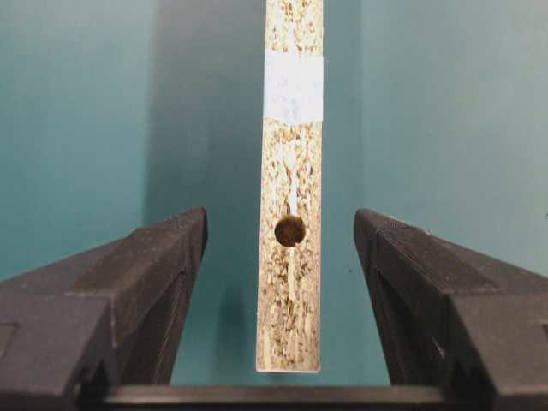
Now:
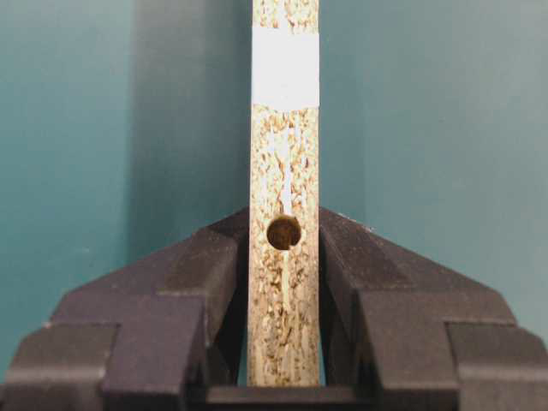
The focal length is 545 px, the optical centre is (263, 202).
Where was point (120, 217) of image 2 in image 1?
[138, 213]
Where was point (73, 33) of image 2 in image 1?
[97, 44]
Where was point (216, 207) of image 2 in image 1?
[227, 205]
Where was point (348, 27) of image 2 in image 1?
[348, 43]
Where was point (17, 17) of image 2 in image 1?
[45, 28]
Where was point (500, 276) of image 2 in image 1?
hidden
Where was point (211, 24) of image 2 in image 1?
[223, 38]
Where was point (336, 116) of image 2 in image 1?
[337, 123]
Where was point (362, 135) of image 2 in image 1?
[361, 141]
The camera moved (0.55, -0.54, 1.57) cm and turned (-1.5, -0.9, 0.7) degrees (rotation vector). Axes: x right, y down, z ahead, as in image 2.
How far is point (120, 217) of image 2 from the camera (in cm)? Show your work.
In image 1: (138, 213)
Lens distortion: small
Corrected for the turn = (138, 213) rotated by (1.5, 0.9, -0.7) degrees = (147, 200)
Parallax in x = 147 − 120 = 27 px
Pixels from centre = 147 − 263 = -116 px
Depth = (focal length × move right − pixels from centre × move ahead) / parallax = (545 × 0.55 − (-116) × 1.57) / 27 = (299.75 − (-182.12)) / 27 = 481.87 / 27 = 17.8 cm
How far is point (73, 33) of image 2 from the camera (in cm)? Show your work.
In image 1: (97, 44)
Lens distortion: small
Corrected for the turn = (97, 44) rotated by (1.5, 0.9, -0.7) degrees = (103, 31)
Parallax in x = 103 − 73 = 30 px
Pixels from centre = 103 − 263 = -160 px
Depth = (focal length × move right − pixels from centre × move ahead) / parallax = (545 × 0.55 − (-160) × 1.57) / 30 = (299.75 − (-251.2)) / 30 = 550.95 / 30 = 18.4 cm
